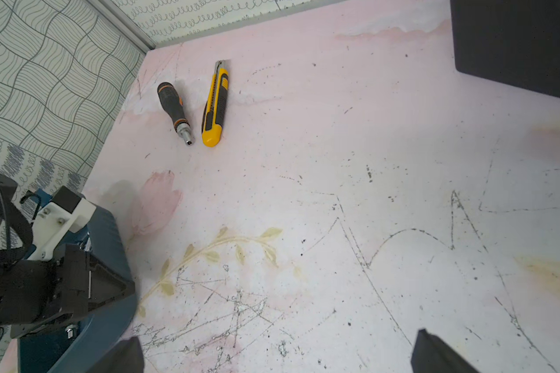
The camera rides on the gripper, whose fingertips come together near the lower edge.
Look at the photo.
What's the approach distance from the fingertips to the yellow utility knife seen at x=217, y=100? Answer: 41.5 centimeters
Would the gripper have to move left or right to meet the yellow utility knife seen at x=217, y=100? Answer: left
